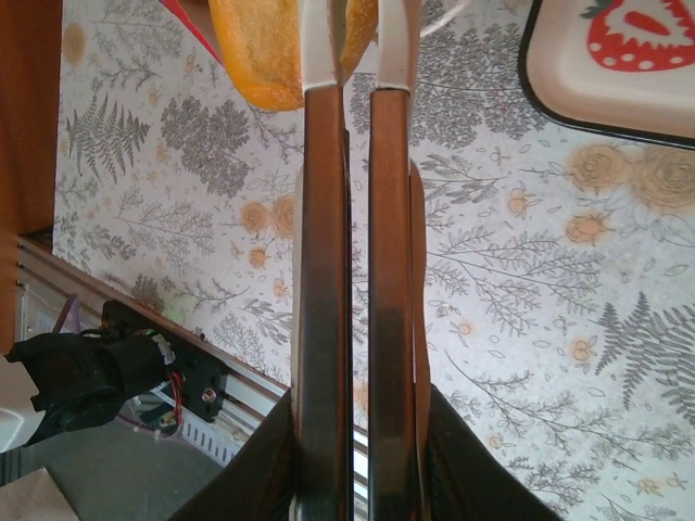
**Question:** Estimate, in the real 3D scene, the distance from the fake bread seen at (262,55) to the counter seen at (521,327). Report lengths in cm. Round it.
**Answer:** ~25 centimetres.

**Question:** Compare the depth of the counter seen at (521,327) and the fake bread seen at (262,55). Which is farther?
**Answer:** The counter.

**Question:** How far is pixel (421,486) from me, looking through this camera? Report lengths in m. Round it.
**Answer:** ~0.08 metres.

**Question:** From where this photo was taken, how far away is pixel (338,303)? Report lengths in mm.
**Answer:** ~82 millimetres.

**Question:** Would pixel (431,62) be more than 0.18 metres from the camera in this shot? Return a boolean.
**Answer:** True

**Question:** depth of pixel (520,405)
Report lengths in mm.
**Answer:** ~304 millimetres.

